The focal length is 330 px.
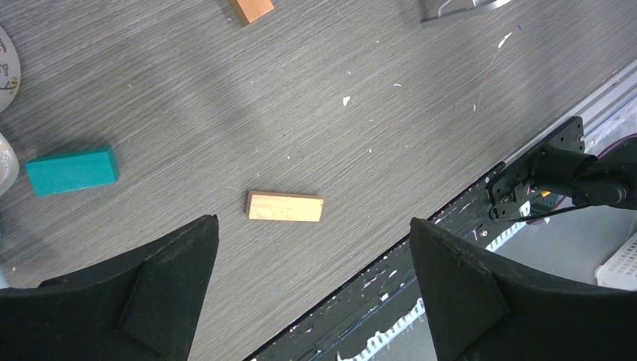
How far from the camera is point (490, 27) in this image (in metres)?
0.384

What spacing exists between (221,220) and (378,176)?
17.8 cm

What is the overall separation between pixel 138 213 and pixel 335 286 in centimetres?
22.8

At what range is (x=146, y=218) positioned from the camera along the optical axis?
0.923 feet

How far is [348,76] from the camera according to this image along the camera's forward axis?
32.6 cm

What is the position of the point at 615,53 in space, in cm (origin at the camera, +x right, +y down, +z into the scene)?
(46.2, -20.1, 50.0)

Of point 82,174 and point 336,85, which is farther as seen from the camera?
point 336,85

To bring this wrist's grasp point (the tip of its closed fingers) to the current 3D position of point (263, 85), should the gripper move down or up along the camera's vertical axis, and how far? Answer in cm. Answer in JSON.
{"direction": "up", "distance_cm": 10.6}

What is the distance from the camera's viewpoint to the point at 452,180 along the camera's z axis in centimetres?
42.4

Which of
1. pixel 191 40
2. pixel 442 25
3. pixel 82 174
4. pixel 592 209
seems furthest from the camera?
pixel 592 209

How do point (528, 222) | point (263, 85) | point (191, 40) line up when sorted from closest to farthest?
point (191, 40) < point (263, 85) < point (528, 222)

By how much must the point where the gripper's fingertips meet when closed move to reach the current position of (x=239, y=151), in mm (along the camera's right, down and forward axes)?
(-70, -47, 150)

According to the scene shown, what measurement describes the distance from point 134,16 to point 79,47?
45mm

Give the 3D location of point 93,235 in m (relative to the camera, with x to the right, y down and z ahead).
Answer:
(-0.187, 0.043, 0.267)

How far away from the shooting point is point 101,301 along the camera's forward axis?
0.069m

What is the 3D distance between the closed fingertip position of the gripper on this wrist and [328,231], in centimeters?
21.8

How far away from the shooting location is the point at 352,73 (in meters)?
0.327

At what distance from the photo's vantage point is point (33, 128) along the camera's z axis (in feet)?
0.768

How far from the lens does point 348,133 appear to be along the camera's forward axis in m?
0.342

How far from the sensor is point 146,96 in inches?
10.16

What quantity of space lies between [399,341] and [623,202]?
12.68 inches

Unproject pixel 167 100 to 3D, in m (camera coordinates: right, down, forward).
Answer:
(-0.124, -0.067, 0.265)

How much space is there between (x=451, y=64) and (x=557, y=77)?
0.205 metres

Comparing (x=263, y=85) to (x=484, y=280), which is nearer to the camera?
(x=484, y=280)

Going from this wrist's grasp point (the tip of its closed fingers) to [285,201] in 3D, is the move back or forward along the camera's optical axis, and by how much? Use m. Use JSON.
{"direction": "forward", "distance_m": 0.167}

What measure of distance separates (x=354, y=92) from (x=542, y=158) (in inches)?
12.29
